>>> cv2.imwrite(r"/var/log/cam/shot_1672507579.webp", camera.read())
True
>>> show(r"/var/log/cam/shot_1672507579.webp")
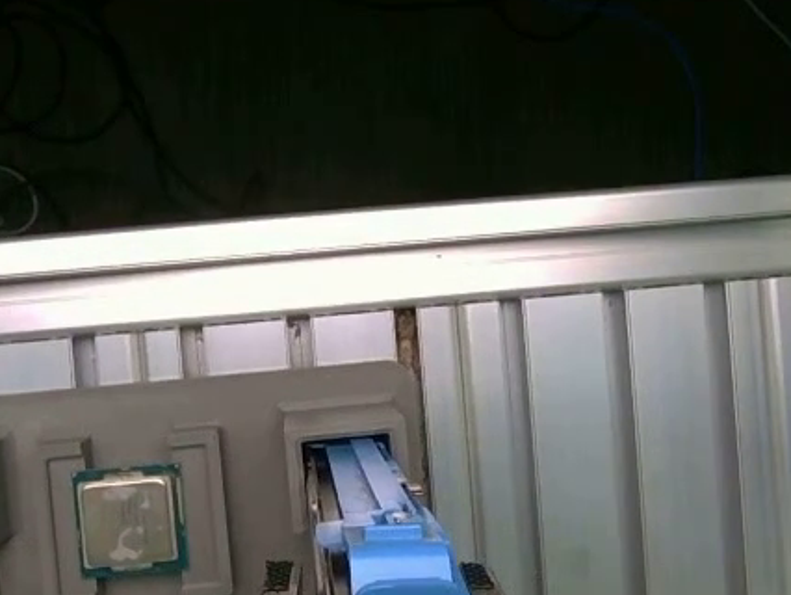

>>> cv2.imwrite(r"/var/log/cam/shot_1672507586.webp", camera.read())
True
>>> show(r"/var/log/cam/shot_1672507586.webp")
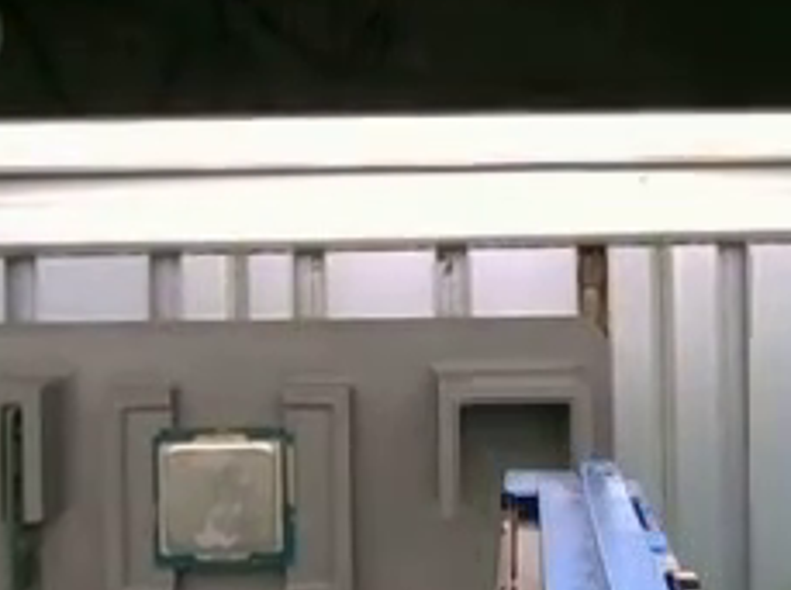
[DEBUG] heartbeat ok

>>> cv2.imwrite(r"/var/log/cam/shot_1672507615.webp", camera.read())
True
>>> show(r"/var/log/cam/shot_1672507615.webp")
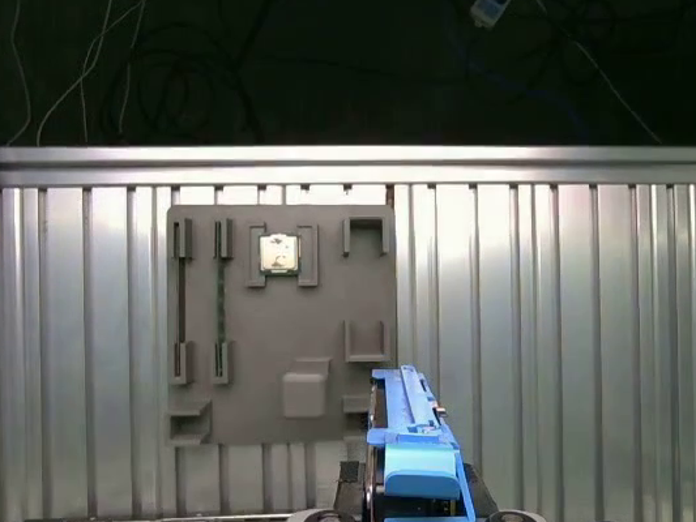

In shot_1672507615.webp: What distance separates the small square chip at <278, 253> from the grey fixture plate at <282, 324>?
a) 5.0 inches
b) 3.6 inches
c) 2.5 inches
c
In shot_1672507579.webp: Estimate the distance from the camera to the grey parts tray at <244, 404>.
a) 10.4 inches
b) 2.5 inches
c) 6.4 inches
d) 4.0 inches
a
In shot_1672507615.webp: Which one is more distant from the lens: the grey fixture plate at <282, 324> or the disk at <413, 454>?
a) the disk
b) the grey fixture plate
b
